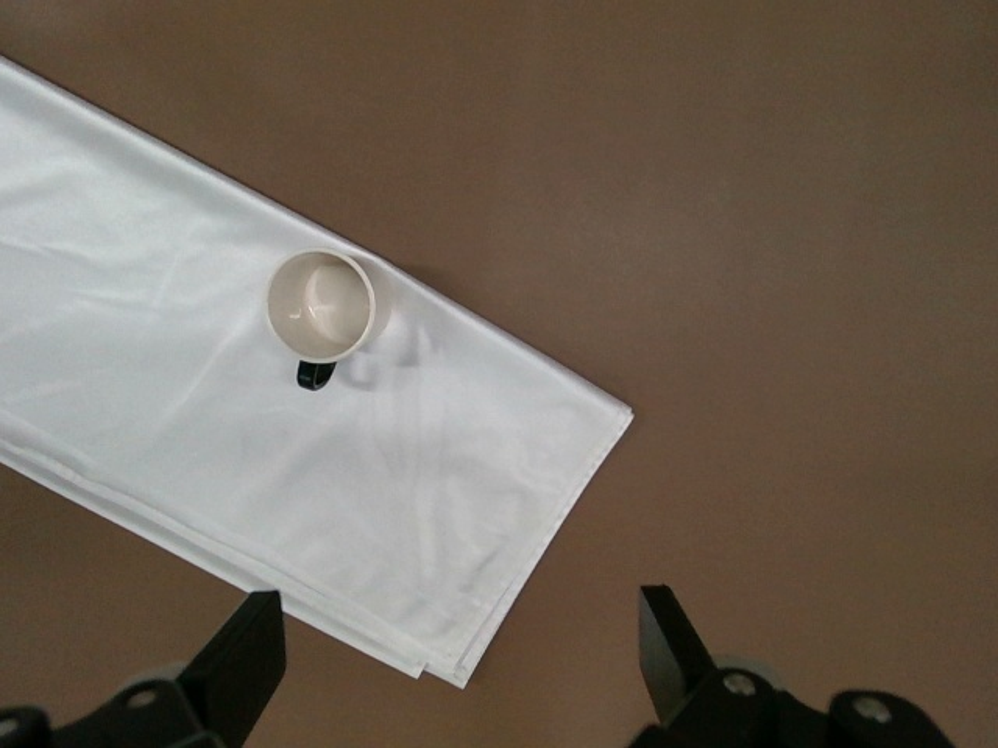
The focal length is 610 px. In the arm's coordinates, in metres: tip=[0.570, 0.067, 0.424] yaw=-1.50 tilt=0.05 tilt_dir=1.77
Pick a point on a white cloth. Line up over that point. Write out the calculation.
White cloth: pixel (399, 497)
Going straight down, the gripper lands at: (506, 385)
Error right in the image ≈ -0.106 m
Error up in the image ≈ -0.112 m
Image right, in the arm's axes = (cos(yaw), sin(yaw)) = (cos(-1.50), sin(-1.50)) = (0.071, -0.997)
Image up, in the arm's axes = (-sin(yaw), cos(yaw)) = (0.997, 0.071)
Move = error right * image right + error up * image up = -0.106 * (0.071, -0.997) + (-0.112) * (0.997, 0.071) = (-0.119, 0.098) m
New position = tip + move = (0.570, 0.067) + (-0.119, 0.098) = (0.451, 0.165) m
Distance to move = sqrt((-0.119)^2 + 0.098^2) = 0.154 m
Lined up before moving (within 0.02 m)? 0.154 >= 0.02, so no
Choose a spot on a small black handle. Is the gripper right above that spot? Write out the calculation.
Small black handle: pixel (314, 374)
Going straight down, the gripper lands at: (506, 385)
Error right in the image ≈ -0.167 m
Error up in the image ≈ 0.018 m
Image right, in the arm's axes = (cos(yaw), sin(yaw)) = (cos(-1.50), sin(-1.50)) = (0.071, -0.997)
Image up, in the arm's axes = (-sin(yaw), cos(yaw)) = (0.997, 0.071)
Move = error right * image right + error up * image up = -0.167 * (0.071, -0.997) + 0.018 * (0.997, 0.071) = (0.006, 0.168) m
New position = tip + move = (0.570, 0.067) + (0.006, 0.168) = (0.576, 0.235) m
Distance to move = sqrt(0.006^2 + 0.168^2) = 0.168 m
Lined up (within 0.02 m)? 0.168 >= 0.02, so no
